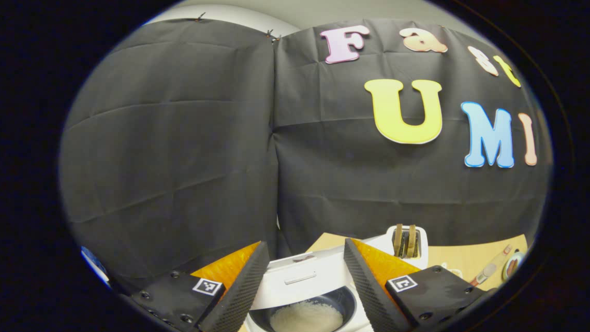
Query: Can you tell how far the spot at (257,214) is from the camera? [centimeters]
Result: 84.6 centimeters, roughly.
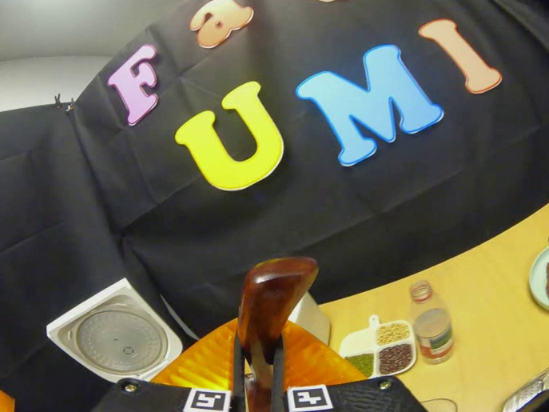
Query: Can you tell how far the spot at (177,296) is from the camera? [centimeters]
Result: 100.6 centimeters, roughly.
